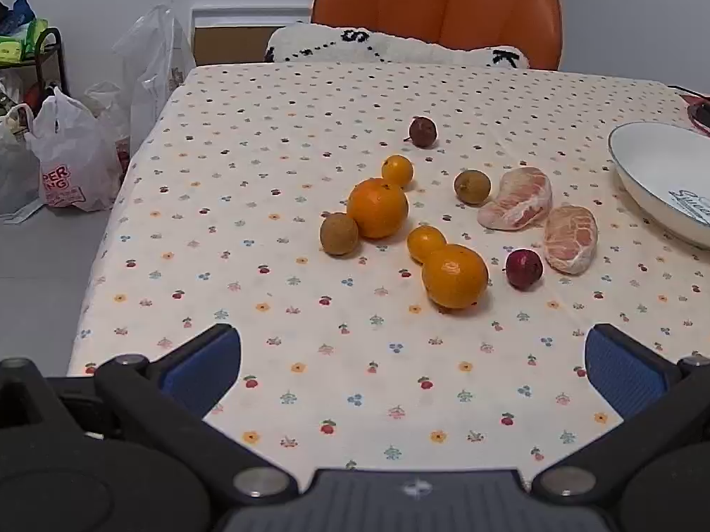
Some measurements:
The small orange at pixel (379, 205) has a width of 37 mm.
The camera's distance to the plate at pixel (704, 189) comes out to 465 mm.
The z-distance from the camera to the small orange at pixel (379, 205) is 335 mm.
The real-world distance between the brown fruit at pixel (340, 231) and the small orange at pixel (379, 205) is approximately 31 mm.
